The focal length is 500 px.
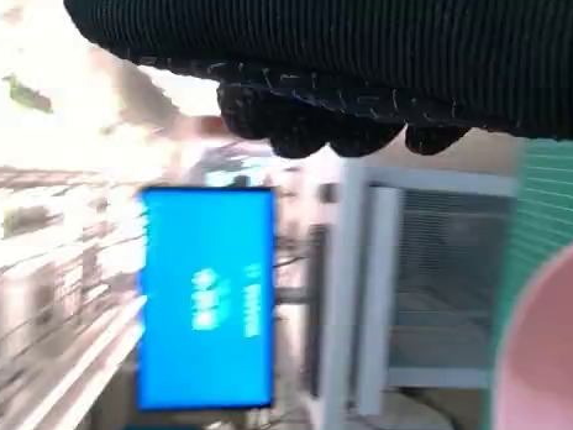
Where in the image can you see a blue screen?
(209, 295)

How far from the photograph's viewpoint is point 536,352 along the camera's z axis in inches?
8.48

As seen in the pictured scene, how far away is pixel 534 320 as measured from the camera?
0.692 ft

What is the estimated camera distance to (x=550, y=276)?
19.9 cm

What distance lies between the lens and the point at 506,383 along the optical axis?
0.22 m

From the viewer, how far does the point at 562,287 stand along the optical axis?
0.20 m

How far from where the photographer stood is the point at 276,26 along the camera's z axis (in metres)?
0.07
